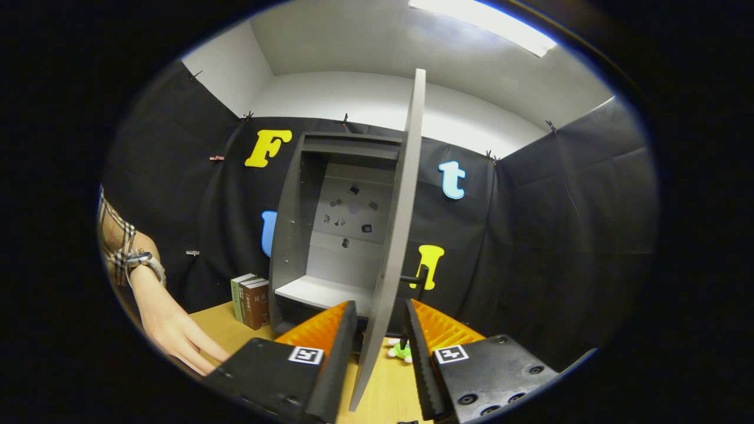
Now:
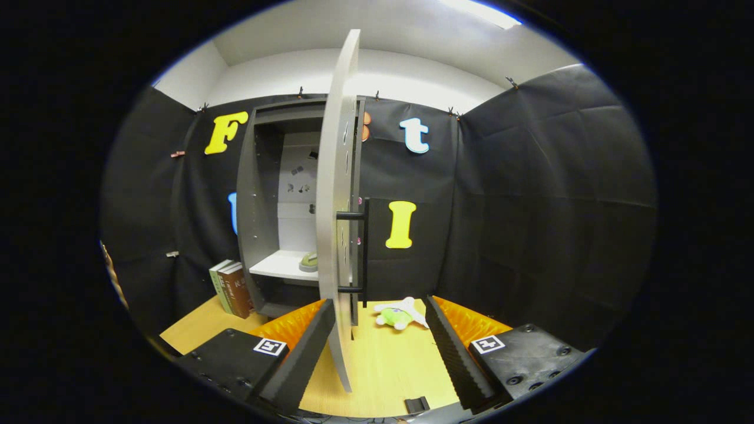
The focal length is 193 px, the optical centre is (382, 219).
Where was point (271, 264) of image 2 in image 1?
[297, 289]
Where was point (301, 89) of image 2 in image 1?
[346, 117]
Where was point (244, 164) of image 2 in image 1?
[288, 188]
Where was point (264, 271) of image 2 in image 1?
[288, 294]
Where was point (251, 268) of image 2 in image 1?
[276, 290]
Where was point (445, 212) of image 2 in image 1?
[471, 258]
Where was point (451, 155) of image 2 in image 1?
[485, 203]
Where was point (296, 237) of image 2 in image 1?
[324, 266]
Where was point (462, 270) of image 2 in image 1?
[478, 315]
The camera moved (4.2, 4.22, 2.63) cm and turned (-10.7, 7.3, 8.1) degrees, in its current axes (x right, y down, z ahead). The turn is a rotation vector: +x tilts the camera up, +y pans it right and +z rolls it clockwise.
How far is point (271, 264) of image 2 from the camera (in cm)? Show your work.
Same point in image 1: (297, 289)
Lens distortion: too large to triangulate
Depth by eye ≈ 60.1 cm
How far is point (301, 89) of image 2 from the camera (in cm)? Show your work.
Same point in image 1: (346, 117)
Lens distortion: too large to triangulate
Depth by eye ≈ 83.5 cm
